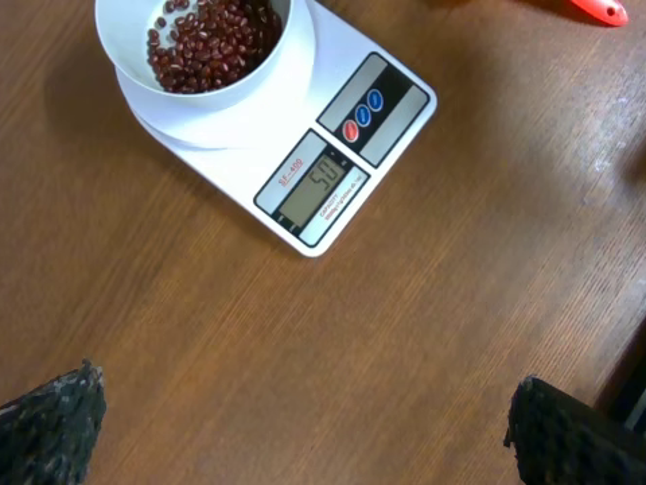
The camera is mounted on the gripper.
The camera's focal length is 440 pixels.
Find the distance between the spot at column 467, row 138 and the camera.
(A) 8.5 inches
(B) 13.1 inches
(B) 13.1 inches
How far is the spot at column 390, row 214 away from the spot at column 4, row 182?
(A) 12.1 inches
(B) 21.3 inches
(A) 12.1 inches
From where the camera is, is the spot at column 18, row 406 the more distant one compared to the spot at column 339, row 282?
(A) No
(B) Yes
(A) No
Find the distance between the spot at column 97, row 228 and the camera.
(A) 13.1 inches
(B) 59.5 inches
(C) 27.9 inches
(A) 13.1 inches
